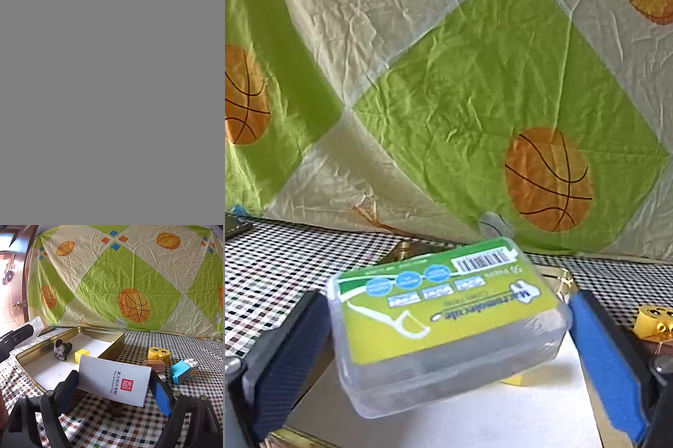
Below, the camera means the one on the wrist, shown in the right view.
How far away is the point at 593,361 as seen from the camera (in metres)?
0.09

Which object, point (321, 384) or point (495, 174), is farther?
point (495, 174)

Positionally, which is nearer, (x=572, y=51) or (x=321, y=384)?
(x=321, y=384)

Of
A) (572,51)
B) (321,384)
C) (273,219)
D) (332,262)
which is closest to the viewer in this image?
(321,384)

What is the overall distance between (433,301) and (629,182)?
0.52 m

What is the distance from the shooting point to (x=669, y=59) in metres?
0.47

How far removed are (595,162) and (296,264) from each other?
464mm

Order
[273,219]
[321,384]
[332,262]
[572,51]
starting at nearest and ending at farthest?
1. [321,384]
2. [332,262]
3. [572,51]
4. [273,219]

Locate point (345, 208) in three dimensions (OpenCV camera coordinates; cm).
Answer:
(-16.5, -2.3, 53.1)

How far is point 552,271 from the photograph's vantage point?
36.9cm

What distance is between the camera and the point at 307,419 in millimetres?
169

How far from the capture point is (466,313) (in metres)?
0.11

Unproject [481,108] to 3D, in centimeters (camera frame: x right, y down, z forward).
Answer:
(4.8, -16.7, 47.9)

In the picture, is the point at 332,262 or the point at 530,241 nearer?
the point at 332,262

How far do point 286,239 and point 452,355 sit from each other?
1.454 ft

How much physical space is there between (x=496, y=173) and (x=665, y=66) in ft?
1.22

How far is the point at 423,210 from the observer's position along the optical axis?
54.4cm

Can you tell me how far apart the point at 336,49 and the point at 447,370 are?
49.1 cm

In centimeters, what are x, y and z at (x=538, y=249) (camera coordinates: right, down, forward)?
(15.0, 4.4, 56.2)

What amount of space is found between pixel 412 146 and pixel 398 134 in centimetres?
2.8

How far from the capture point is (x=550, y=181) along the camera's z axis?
20.20 inches

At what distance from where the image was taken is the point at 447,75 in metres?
0.46

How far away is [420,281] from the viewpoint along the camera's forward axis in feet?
0.39
